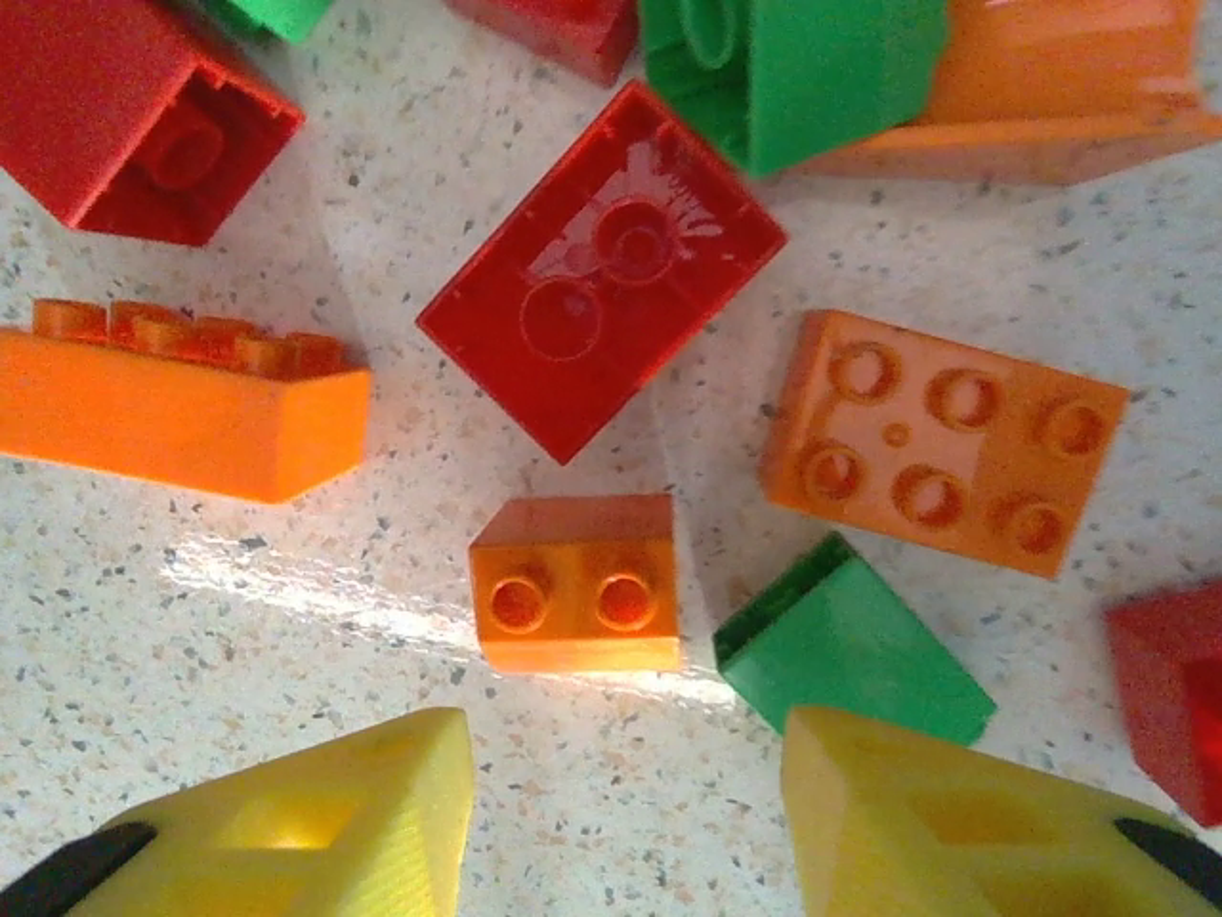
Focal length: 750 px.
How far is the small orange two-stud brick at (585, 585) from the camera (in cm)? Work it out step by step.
True size ≈ 3.1 cm
Edge pixels: (473, 589), (677, 583)
Size in the image = √((677 - 473)² + (589 - 583)²) = 204 px
Depth = focal length × true size / size in the image = 750 × 3.1 / 204 = 11.4 cm
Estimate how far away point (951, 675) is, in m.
0.13
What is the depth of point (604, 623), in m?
0.11
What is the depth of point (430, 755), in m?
0.08
